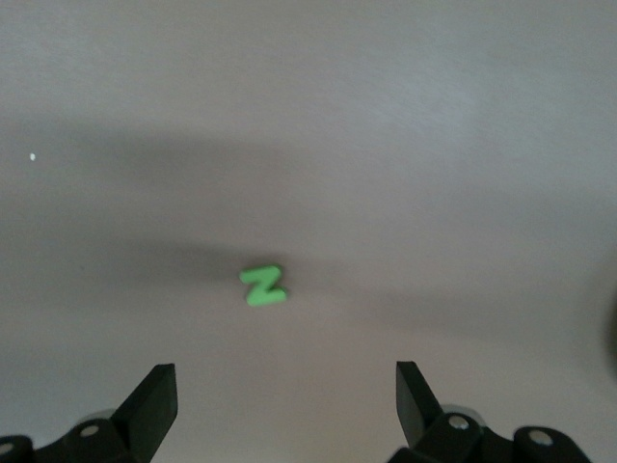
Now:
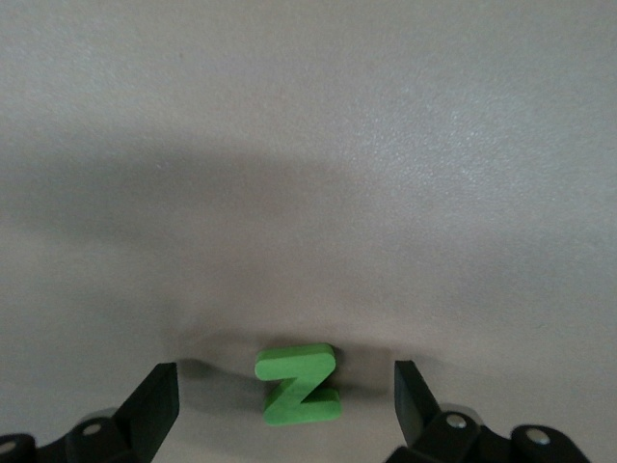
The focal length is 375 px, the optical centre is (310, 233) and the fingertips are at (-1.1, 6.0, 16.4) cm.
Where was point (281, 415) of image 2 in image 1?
[254, 299]
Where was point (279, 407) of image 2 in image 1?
[253, 295]
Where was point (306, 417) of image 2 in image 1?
[268, 299]
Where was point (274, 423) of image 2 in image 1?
[252, 303]
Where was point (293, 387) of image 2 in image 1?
[260, 284]
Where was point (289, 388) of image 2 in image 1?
[258, 285]
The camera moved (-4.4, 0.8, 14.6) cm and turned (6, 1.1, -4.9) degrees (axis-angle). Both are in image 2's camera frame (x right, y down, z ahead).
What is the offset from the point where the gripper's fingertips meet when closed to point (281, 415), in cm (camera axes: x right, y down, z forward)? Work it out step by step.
Same point in image 1: (254, 299)
Lens distortion: small
With the camera's turn undone = (254, 299) rotated by (-6, -1.1, 4.9) degrees = (238, 335)
Shift in y = 335 - 415 = -80 px
Pixels from centre = 335 - 233 = 102 px
Depth = (focal length * move down - pixels from centre * move ahead) / shift = (375 * 0.8 - 102 * 14.6) / (-80) = (300 - 1489.2) / (-80) = -1189.2 / (-80) = 14.9 cm
Right of the camera = (x - centre x) * depth / focal length = (281 - 310) * 14.9 / 375 = -1.2 cm
Down from the camera = (y - centre y) * depth / focal length = (415 - 233) * 14.9 / 375 = 7.2 cm
Offset = (right, down, depth) - fingertips = (-1.2, 7.2, 14.9) - (-1.1, 6.0, 16.4) = (-0.1, 1.2, -1.5) cm
Between the fingers? maybe
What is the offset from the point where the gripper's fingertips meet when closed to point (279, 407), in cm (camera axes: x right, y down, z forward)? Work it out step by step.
Same point in image 1: (253, 295)
Lens distortion: small
With the camera's turn undone = (253, 295) rotated by (-6, -1.1, 4.9) degrees = (237, 331)
Shift in y = 331 - 407 = -76 px
Pixels from centre = 331 - 233 = 98 px
Depth = (focal length * move down - pixels from centre * move ahead) / shift = (375 * 0.8 - 98 * 14.6) / (-76) = (300 - 1430.8) / (-76) = -1130.8 / (-76) = 14.9 cm
Right of the camera = (x - centre x) * depth / focal length = (279 - 310) * 14.9 / 375 = -1.2 cm
Down from the camera = (y - centre y) * depth / focal length = (407 - 233) * 14.9 / 375 = 6.9 cm
Offset = (right, down, depth) - fingertips = (-1.2, 6.9, 14.9) - (-1.1, 6.0, 16.4) = (-0.1, 0.9, -1.5) cm
Between the fingers? yes
